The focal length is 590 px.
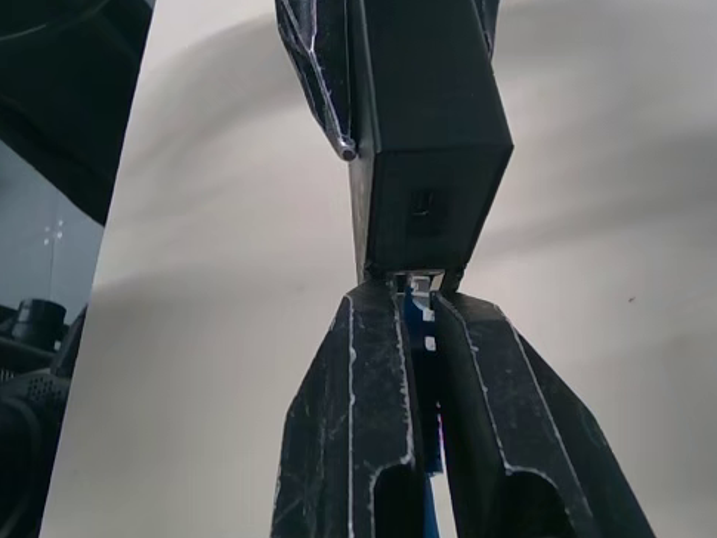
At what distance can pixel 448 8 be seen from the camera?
8.8cm

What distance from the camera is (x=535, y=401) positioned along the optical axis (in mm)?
66

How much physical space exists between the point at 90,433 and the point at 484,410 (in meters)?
0.234

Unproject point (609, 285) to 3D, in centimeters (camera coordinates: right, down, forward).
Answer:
(8.1, 0.5, 18.7)

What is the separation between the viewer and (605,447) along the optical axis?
0.064 meters

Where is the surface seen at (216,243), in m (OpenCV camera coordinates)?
(-0.064, -0.012, 0.264)

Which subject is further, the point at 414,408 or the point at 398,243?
the point at 398,243

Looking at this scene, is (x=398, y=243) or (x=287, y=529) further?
(x=398, y=243)

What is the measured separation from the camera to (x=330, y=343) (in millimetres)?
76

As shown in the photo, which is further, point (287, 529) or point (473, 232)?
point (473, 232)

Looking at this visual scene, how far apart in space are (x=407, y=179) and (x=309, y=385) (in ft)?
0.102

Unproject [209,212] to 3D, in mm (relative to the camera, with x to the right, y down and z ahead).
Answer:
(-70, -27, 276)

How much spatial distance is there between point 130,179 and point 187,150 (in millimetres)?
34

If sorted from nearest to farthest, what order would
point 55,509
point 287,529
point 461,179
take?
point 287,529
point 461,179
point 55,509

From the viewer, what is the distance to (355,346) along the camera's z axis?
72 mm

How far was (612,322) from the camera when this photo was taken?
181 mm

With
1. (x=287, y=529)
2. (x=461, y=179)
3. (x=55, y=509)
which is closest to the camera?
(x=287, y=529)

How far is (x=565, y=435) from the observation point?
0.063m

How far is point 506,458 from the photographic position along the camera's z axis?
0.060 m

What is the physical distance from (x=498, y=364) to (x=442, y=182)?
0.089 feet

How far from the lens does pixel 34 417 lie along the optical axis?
29.0cm

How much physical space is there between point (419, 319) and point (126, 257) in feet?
0.746

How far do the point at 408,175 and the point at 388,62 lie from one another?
0.017 meters
